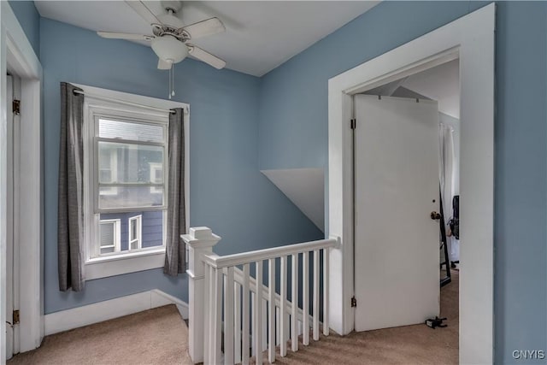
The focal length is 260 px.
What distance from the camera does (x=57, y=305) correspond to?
203cm

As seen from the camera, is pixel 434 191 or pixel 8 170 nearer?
pixel 8 170

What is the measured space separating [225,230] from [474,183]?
7.28ft

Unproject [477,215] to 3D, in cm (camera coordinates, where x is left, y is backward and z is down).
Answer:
(-100, -128, 16)

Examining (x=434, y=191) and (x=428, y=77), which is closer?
(x=434, y=191)

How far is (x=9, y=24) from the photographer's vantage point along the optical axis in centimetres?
129

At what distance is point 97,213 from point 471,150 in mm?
2661

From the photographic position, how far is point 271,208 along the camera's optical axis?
10.5ft

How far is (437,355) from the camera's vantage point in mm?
1734

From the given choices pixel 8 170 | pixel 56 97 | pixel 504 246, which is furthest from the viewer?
pixel 56 97

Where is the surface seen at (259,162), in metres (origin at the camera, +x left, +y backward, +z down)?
(0.16, -3.05, -0.23)

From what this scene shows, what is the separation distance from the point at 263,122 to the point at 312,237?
173 cm

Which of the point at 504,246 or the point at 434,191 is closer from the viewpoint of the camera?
the point at 504,246

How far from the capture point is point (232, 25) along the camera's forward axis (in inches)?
78.9

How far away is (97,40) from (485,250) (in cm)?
300

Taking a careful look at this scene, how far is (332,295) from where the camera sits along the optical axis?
6.72 feet

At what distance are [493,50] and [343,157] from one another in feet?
3.29

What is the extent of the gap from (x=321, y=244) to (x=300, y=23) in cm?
168

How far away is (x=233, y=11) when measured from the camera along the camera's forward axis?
1.85 metres

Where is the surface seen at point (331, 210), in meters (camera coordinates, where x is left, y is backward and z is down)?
(-0.46, -2.08, 0.22)

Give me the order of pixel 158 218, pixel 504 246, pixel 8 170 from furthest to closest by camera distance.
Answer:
pixel 158 218 > pixel 8 170 > pixel 504 246

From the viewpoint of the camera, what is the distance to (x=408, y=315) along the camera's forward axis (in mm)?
2086

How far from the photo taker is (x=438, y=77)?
257 cm
